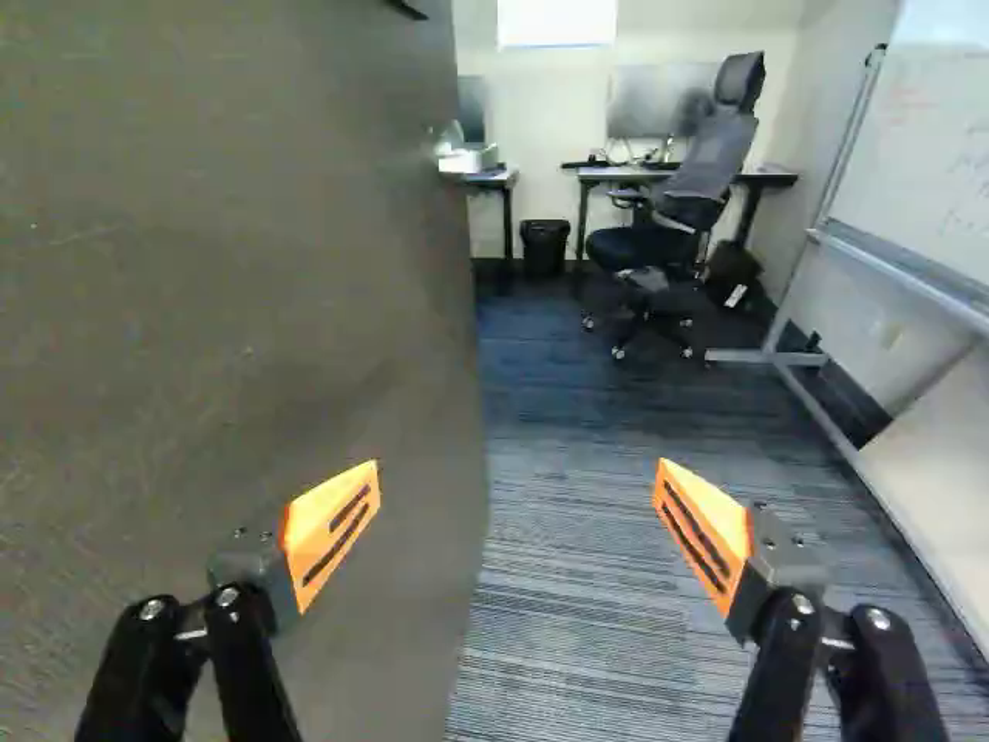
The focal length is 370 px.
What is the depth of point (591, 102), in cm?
236.3
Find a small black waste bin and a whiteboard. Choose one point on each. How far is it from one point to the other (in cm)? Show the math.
Small black waste bin: at (544, 235), depth ~ 268.7 cm
Whiteboard: at (915, 178), depth ~ 99.7 cm
Gap across the image ~ 102.1 cm
Depth gap = 268.7 - 99.7 = 169.0 cm
Total distance = sqrt(gap across the image**2 + depth gap**2) = sqrt(102.1**2 + 169.0**2) = 197.4 cm
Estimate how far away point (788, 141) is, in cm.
215.6
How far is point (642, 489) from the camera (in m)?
1.257
